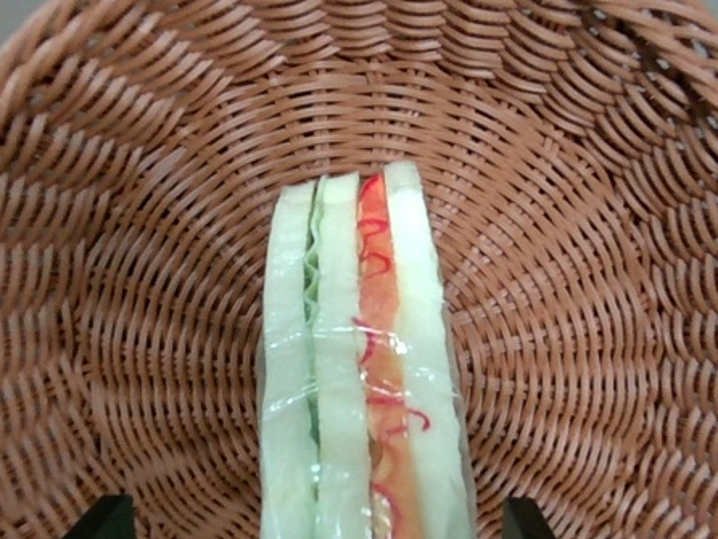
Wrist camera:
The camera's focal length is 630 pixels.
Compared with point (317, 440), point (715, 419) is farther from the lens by 2.4 inches.
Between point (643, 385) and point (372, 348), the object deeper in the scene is point (643, 385).
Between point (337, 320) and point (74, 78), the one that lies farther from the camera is point (74, 78).
